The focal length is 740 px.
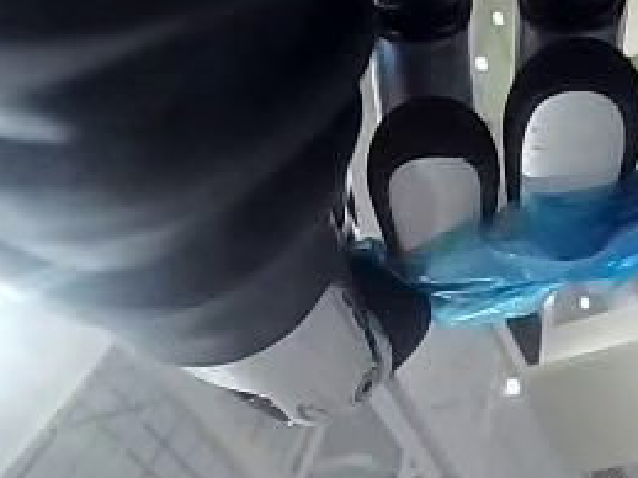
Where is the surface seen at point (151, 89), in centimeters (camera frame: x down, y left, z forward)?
(-1.0, 1.1, 5.4)

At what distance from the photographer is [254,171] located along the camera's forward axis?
0.216 ft

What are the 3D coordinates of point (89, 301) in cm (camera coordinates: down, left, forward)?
(0.6, 2.1, 7.3)

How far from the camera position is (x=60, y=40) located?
0.049 m

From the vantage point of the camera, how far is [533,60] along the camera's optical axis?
104 mm

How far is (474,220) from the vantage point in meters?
0.111

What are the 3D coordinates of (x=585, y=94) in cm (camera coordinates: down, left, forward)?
(-2.0, -3.7, 10.2)

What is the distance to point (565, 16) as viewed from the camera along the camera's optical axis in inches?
3.94

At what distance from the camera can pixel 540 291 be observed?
4.56 inches

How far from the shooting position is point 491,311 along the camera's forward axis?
122mm

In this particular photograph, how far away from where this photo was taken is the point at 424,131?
10.7 centimetres

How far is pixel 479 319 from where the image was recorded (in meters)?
0.121
